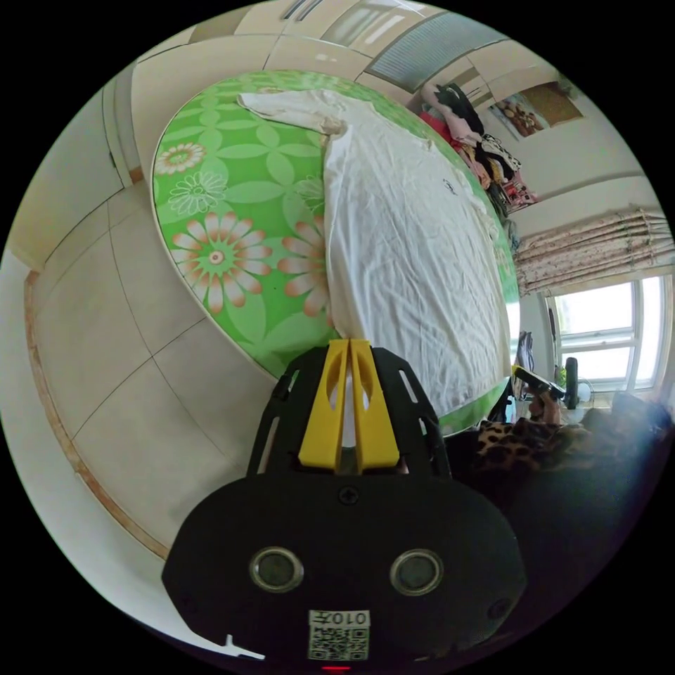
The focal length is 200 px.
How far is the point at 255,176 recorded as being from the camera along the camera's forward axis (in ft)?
0.560

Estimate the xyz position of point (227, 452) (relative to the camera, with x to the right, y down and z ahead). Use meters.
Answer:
(-0.626, 0.607, 0.902)

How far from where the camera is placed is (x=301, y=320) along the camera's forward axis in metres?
0.190

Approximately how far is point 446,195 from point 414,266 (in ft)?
1.083

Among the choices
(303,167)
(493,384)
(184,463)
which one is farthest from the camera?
(184,463)

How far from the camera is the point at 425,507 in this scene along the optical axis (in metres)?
0.041

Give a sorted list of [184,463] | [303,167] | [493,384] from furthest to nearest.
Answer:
[184,463] > [493,384] > [303,167]

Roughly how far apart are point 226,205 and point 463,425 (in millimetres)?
503

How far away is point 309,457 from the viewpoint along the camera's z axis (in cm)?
6.1

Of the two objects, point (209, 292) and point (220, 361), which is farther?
point (220, 361)

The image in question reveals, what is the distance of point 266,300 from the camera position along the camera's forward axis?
0.176 metres

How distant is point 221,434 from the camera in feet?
2.912

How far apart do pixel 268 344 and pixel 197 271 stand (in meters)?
0.097

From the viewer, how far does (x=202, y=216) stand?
14.6cm

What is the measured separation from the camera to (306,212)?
198 millimetres

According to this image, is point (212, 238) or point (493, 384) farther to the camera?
point (493, 384)

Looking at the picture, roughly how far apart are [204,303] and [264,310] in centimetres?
5.6

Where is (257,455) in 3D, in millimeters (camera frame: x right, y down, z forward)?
(-30, 41, 62)

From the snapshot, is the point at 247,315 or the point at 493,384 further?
the point at 493,384

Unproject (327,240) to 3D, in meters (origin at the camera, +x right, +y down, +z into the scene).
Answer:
(-0.013, -0.114, 0.202)

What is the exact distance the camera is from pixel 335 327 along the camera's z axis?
0.204m

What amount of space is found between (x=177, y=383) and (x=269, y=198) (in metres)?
1.050

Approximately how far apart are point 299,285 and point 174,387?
3.455 ft
